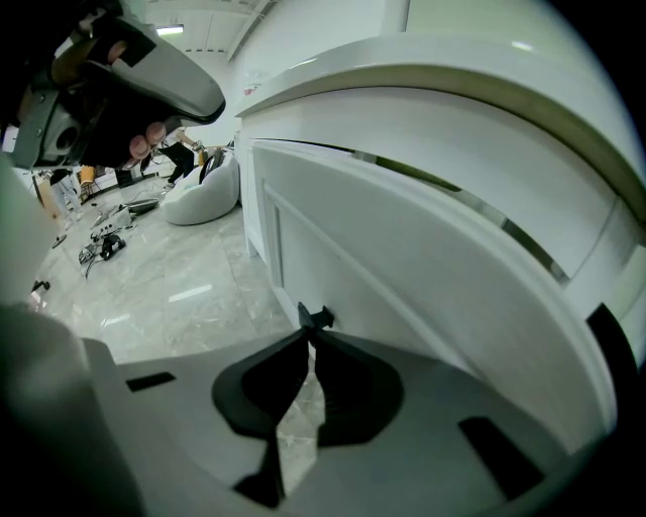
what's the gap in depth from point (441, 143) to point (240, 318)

52.2 centimeters

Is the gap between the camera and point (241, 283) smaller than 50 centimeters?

No

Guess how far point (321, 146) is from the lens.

23.0 centimeters

